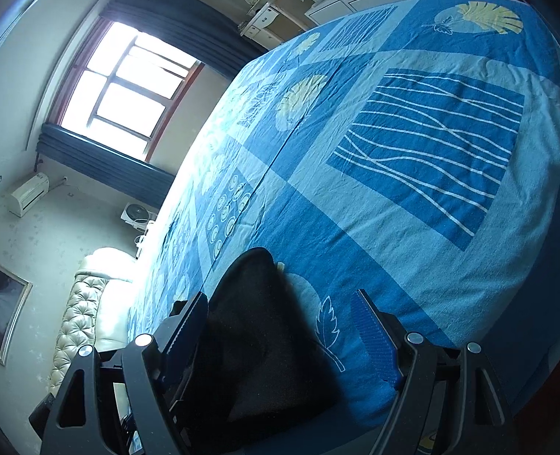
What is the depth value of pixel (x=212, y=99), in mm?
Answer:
~2670 mm.
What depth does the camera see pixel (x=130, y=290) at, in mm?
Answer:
~1489 mm.
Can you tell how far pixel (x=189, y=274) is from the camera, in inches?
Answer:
~18.1 in.
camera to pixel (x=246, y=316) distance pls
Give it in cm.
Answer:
~18.1 cm.
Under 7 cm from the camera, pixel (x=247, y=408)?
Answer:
Nope.
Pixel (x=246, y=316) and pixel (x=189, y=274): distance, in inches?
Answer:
~12.9 in.
